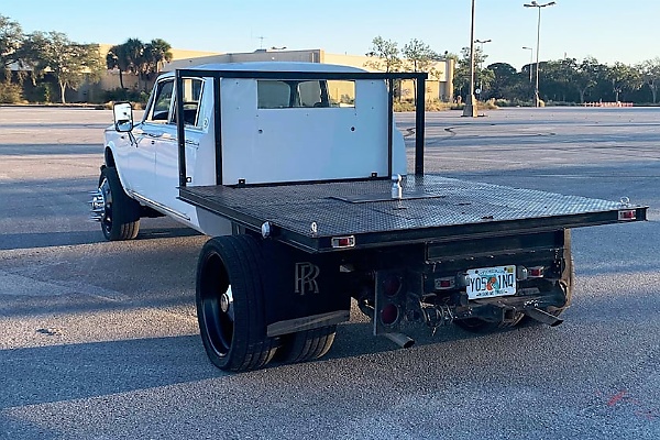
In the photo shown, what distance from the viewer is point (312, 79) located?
6.94 m

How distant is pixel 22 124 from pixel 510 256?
3720 cm

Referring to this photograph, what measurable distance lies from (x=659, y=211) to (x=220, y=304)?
810 cm

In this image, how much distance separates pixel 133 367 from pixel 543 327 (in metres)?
3.02

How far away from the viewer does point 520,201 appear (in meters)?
5.49

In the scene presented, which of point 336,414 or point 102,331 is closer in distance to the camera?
point 336,414

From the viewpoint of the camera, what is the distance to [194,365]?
5277 millimetres

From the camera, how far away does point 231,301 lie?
5230mm

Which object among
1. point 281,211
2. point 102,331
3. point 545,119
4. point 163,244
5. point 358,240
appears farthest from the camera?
point 545,119

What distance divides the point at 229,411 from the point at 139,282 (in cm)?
339

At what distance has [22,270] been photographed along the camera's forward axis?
8125 millimetres

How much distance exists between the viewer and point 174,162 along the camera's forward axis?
7.04 m

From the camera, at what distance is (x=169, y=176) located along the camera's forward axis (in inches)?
283

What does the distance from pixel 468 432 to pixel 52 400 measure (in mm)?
2393

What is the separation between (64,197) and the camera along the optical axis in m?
13.4

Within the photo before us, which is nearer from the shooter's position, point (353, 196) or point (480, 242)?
point (480, 242)

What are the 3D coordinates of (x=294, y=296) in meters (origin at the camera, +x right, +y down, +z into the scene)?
(-0.22, 0.46, 4.85)

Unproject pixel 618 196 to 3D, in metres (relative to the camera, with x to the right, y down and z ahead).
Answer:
(4.65, -0.38, 12.90)

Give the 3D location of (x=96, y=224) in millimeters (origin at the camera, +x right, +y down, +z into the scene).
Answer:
(-3129, 66, 10734)

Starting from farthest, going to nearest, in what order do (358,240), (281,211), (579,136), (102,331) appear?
(579,136)
(102,331)
(281,211)
(358,240)

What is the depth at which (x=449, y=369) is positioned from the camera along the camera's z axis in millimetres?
5211

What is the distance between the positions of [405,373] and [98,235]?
5924mm

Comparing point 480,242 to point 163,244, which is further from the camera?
point 163,244
